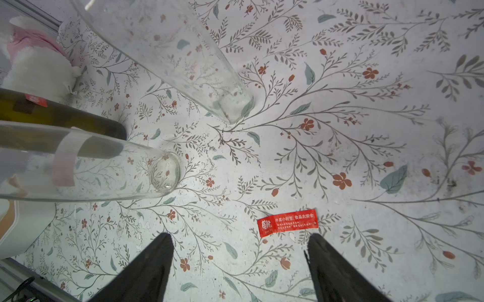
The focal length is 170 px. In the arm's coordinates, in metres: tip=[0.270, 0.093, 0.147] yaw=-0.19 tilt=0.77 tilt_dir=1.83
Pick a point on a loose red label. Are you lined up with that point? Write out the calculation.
Loose red label: pixel (288, 222)
Where the gripper would land, going straight down: (282, 212)
Error right in the picture: about 0.007 m
Error up in the picture: about -0.011 m
Picture right, in the arm's axes = (cos(yaw), sin(yaw)) = (cos(-0.19), sin(-0.19)) = (0.982, -0.189)
Picture up, in the arm's axes = (-sin(yaw), cos(yaw)) = (0.189, 0.982)
Move = error right * picture right + error up * picture up = 0.007 * (0.982, -0.189) + (-0.011) * (0.189, 0.982) = (0.005, -0.012) m
Target = tip + move = (0.270, 0.093) + (0.005, -0.012) = (0.275, 0.081) m
Length of the move = sqrt(0.005^2 + (-0.012)^2) = 0.013 m
Lined up (within 0.02 m)? 0.013 < 0.02, so yes
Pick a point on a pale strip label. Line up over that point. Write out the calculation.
Pale strip label: pixel (64, 161)
Where the gripper would land, going straight down: (282, 212)
Error right in the picture: about -0.182 m
Error up in the picture: about 0.051 m
Picture right, in the arm's axes = (cos(yaw), sin(yaw)) = (cos(-0.19), sin(-0.19)) = (0.982, -0.189)
Picture up, in the arm's axes = (-sin(yaw), cos(yaw)) = (0.189, 0.982)
Move = error right * picture right + error up * picture up = -0.182 * (0.982, -0.189) + 0.051 * (0.189, 0.982) = (-0.169, 0.084) m
Target = tip + move = (0.270, 0.093) + (-0.169, 0.084) = (0.101, 0.177) m
Length of the move = sqrt((-0.169)^2 + 0.084^2) = 0.189 m
Already lined up (within 0.02 m)? 0.189 >= 0.02, so no
